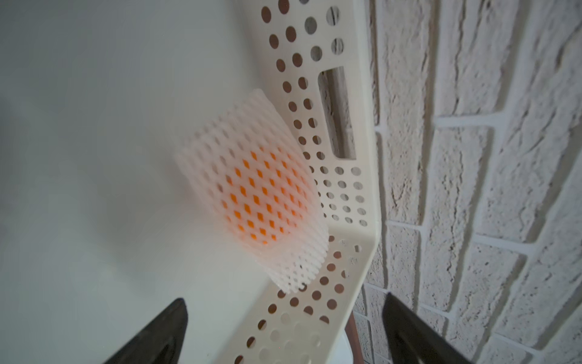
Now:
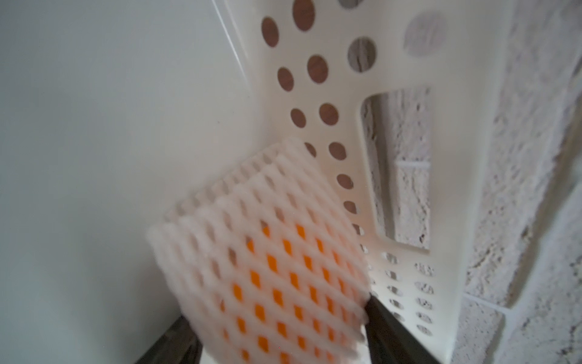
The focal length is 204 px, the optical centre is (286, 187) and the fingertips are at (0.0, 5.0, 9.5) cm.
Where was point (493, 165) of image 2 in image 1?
[397, 125]
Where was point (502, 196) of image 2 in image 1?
[404, 144]
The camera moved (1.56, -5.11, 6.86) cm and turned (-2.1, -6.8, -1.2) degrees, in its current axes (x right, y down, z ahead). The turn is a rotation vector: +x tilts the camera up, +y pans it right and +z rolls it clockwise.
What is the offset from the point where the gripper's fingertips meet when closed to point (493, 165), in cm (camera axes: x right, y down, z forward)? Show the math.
Same point in image 1: (397, 125)
Lens distortion: small
With the camera's turn undone = (397, 125) rotated by (2.1, 6.8, 1.2) degrees = (434, 114)
Shift in x = 434 - 493 = -59 px
Pixels from centre = 434 - 286 = 148 px
Depth = (focal length * move right - pixels from centre * move ahead) / shift = (204 * 1.56 - 148 * 6.86) / (-59) = (318.24 - 1015.28) / (-59) = -697.04 / (-59) = 11.8 cm
Right of the camera = (x - centre x) * depth / focal length = (493 - 286) * 11.8 / 204 = 12.0 cm
Down from the camera = (y - centre y) * depth / focal length = (165 - 187) * 11.8 / 204 = -1.3 cm
Offset = (right, down, depth) - fingertips = (12.0, -1.3, 11.8) - (0.0, 5.0, 9.5) = (12.0, -6.3, 2.3) cm
Between the fingers? no
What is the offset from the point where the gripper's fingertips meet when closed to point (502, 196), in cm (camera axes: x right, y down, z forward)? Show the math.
Same point in image 1: (404, 144)
Lens distortion: small, but non-square pixels can throw off triangulation
Depth by eye: about 12.4 cm
Right of the camera = (x - centre x) * depth / focal length = (502 - 286) * 12.4 / 204 = 13.1 cm
Down from the camera = (y - centre y) * depth / focal length = (196 - 187) * 12.4 / 204 = 0.5 cm
Offset = (right, down, depth) - fingertips = (13.1, 0.5, 12.4) - (0.0, 5.0, 9.5) = (13.1, -4.5, 2.9) cm
Between the fingers? no
